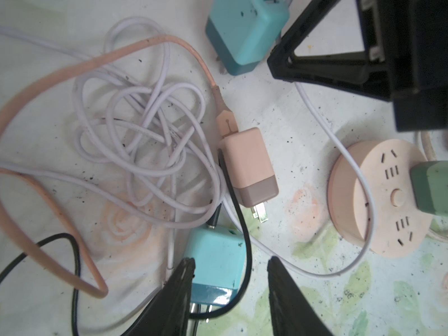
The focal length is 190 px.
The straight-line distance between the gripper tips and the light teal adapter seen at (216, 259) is 33 millimeters.
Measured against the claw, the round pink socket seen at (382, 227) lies right.
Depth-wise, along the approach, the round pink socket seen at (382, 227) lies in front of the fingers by 60 millimeters.
